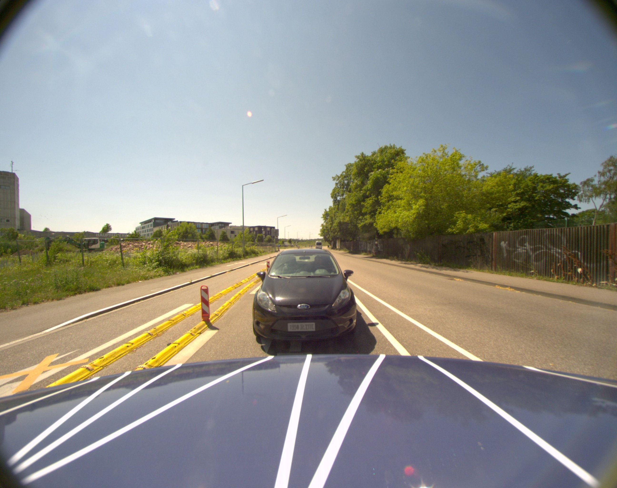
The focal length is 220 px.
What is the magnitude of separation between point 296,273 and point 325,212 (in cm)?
6011

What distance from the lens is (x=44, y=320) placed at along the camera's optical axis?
502 centimetres

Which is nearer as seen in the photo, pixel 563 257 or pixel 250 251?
pixel 563 257

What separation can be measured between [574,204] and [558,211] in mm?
5046

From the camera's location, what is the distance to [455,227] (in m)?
13.3

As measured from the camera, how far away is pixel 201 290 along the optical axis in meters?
8.49

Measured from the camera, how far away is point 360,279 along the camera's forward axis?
10304 millimetres

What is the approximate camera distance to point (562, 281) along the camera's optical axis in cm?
812

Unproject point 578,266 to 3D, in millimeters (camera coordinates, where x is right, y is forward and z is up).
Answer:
(8964, 7223, -676)

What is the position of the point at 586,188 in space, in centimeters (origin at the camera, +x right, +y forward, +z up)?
(6252, 4891, 1315)

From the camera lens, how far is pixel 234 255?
72.8ft

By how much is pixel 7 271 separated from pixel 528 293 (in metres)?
26.8

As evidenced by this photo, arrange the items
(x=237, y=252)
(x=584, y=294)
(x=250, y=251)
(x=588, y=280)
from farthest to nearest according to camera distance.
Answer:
(x=250, y=251) → (x=237, y=252) → (x=588, y=280) → (x=584, y=294)

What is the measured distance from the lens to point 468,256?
12.5 m

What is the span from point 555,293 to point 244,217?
77.8 feet

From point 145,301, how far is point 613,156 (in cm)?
8081

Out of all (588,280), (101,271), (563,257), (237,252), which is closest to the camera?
(588,280)

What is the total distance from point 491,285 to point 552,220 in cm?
5353

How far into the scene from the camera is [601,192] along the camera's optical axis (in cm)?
4617

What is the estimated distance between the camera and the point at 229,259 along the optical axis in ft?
68.7

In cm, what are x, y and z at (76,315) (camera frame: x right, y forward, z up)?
(-577, 535, -171)

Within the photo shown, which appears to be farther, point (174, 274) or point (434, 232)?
point (434, 232)

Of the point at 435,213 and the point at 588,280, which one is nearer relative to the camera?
the point at 588,280
